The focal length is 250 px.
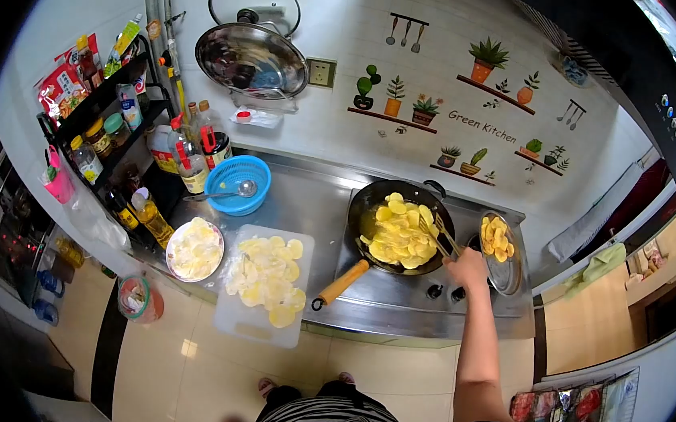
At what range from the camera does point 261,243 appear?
2.273 ft

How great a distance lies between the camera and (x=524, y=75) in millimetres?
453

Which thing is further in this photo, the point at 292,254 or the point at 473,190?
the point at 473,190

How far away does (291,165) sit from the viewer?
37.13 inches

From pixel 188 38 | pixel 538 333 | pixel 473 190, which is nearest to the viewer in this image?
pixel 188 38

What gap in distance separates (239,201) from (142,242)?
36.9 centimetres

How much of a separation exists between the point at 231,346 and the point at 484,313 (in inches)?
50.06

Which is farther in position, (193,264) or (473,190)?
(473,190)

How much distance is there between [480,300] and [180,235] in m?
0.81

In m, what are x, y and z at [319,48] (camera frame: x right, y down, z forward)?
(-0.056, -0.427, 0.551)

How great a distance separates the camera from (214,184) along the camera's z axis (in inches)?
29.16

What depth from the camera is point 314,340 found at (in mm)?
1299

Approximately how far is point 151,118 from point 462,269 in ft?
3.21

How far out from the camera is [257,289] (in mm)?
621

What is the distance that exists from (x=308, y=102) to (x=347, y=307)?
605 mm

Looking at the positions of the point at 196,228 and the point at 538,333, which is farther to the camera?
the point at 538,333

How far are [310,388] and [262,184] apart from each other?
111.3 cm

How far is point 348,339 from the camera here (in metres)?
1.28

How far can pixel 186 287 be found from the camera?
1168 millimetres

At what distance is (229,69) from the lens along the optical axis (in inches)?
20.70

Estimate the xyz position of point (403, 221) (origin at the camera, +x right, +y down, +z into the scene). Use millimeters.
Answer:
(193, 30, 711)

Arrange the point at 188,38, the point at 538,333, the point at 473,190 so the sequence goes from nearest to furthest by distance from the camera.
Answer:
the point at 188,38 < the point at 473,190 < the point at 538,333

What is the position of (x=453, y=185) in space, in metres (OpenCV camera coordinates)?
(0.430, -0.096, 0.856)
